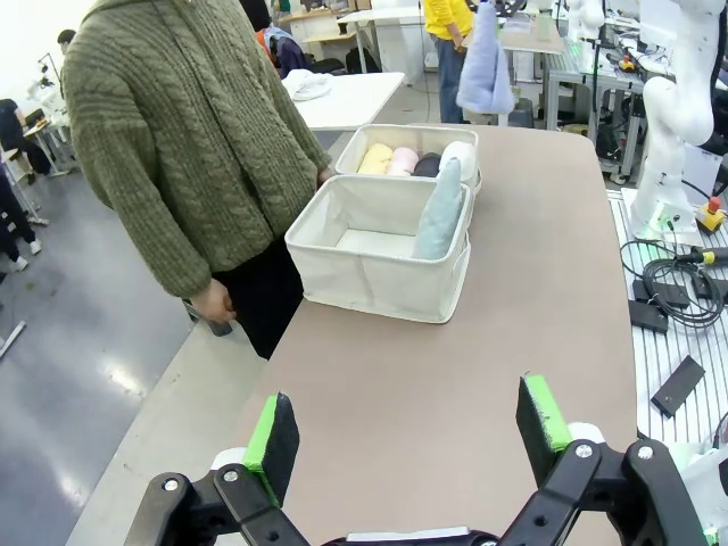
Seen from the camera, which is farther off, the surface at column 51, row 330 or the surface at column 120, row 236?
[A] the surface at column 51, row 330
[B] the surface at column 120, row 236
=> [B] the surface at column 120, row 236
What's the z-distance of the surface at column 564, row 331 from the camera?
[A] 1.0 ft
[B] 2.0 ft
=> [B] 2.0 ft
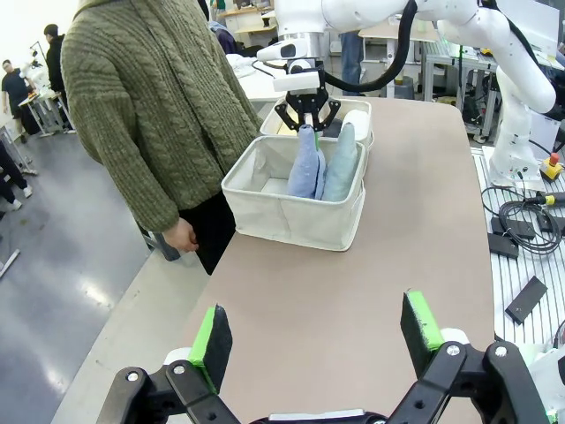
Seen from the camera, which is farther off, the surface at column 442, row 118 or the surface at column 138, row 63?
[A] the surface at column 138, row 63
[B] the surface at column 442, row 118
=> [B] the surface at column 442, row 118
What's the z-distance of the surface at column 145, row 36 from the camera?
[A] 1.8 ft
[B] 3.9 ft
=> [A] 1.8 ft
